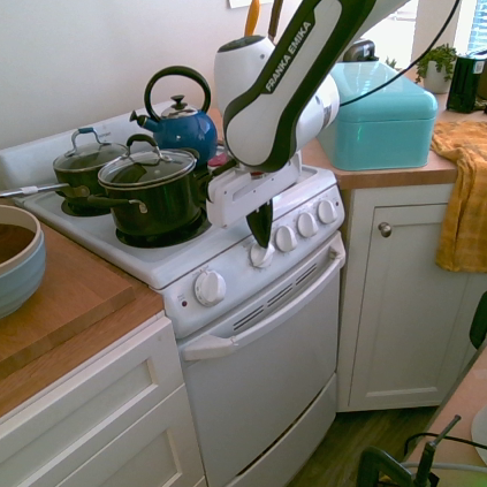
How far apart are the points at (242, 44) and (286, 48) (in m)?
0.152
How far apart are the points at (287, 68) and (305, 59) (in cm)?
2.2
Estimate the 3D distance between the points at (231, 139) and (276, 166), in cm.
6.4
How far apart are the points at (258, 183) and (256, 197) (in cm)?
2.3
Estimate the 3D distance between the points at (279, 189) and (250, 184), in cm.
7.4
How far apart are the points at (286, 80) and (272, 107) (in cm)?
3.4
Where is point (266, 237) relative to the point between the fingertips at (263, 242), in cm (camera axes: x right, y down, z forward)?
0.5, -0.7, -1.7
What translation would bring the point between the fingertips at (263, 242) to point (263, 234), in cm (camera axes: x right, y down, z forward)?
-0.2, -1.3, -2.8
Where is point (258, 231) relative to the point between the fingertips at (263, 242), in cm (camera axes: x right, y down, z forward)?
-1.0, -1.7, -3.3
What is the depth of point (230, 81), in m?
0.616
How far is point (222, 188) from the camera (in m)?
0.684
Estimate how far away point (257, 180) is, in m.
0.735
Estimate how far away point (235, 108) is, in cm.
54.1
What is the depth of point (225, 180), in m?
0.692
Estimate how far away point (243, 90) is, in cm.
61.9
